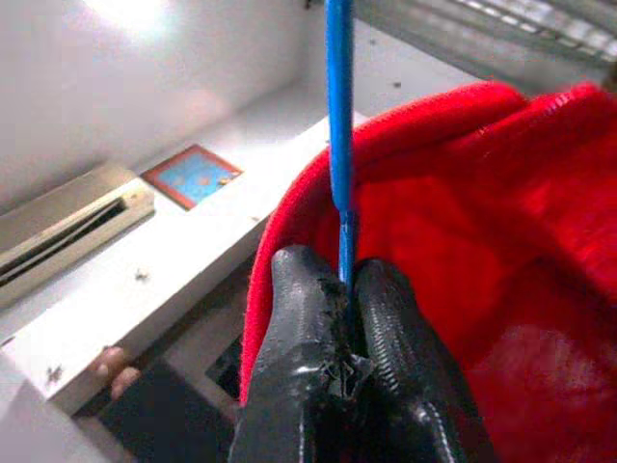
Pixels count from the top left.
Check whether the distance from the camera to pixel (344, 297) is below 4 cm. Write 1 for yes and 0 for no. 0
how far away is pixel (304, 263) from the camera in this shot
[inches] approximately 3.3 in
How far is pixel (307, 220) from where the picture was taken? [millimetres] approximately 106 mm
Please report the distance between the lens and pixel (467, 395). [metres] approximately 0.060 m
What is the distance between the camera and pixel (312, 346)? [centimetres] approximately 6.0 cm
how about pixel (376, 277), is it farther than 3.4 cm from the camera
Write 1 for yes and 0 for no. 1
